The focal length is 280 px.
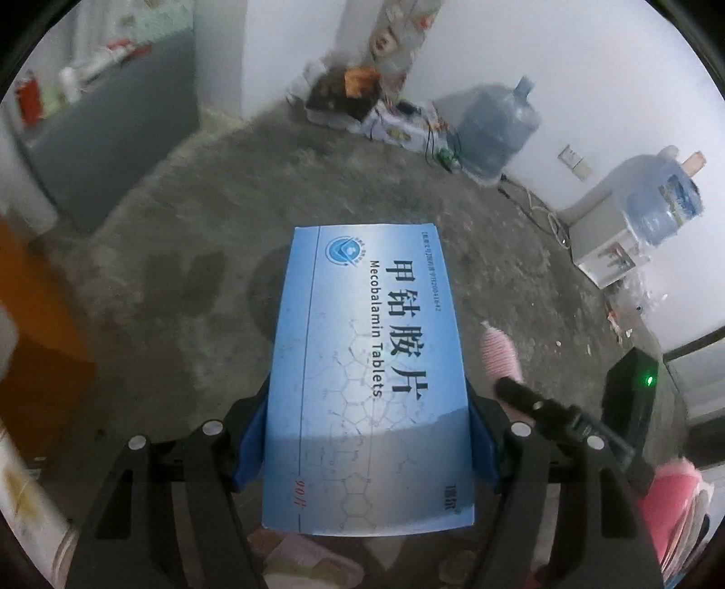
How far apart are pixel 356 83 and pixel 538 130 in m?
0.779

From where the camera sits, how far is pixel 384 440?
0.272ft

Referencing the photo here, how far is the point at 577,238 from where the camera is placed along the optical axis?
1.026 meters

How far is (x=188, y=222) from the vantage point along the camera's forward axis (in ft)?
2.010

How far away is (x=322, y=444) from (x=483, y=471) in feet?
0.172

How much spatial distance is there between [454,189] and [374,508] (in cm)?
103.7

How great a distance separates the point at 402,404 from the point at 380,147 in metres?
1.016

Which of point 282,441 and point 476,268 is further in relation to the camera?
point 476,268

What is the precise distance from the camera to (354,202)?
768mm

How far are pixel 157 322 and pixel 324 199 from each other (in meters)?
0.549

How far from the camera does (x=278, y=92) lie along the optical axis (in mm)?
849

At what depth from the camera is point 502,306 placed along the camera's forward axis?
2.560ft

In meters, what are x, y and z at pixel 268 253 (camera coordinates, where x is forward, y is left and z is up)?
(0.642, 0.226, 0.120)

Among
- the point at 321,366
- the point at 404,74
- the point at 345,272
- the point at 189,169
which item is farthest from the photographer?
the point at 404,74

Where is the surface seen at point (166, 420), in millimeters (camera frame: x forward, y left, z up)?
(440, 410, -248)

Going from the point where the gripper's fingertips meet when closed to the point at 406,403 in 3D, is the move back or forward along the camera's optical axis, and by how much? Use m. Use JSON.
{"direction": "back", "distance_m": 0.041}

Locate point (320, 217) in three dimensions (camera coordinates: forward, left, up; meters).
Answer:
(0.719, 0.112, 0.232)

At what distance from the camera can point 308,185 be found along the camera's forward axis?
0.751 meters

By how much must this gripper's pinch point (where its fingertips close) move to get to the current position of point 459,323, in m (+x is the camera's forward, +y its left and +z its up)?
(0.583, -0.264, -0.021)

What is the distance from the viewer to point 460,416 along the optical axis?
87 mm

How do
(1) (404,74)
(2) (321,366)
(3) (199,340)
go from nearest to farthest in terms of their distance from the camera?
1. (2) (321,366)
2. (3) (199,340)
3. (1) (404,74)

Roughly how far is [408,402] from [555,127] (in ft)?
4.280

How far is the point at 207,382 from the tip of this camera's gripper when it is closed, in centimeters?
50.8

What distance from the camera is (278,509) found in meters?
0.069

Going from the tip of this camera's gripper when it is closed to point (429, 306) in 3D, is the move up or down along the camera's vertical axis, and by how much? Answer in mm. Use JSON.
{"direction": "up", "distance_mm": 33}

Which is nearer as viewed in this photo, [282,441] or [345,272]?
[282,441]

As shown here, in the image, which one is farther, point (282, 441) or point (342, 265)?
point (342, 265)
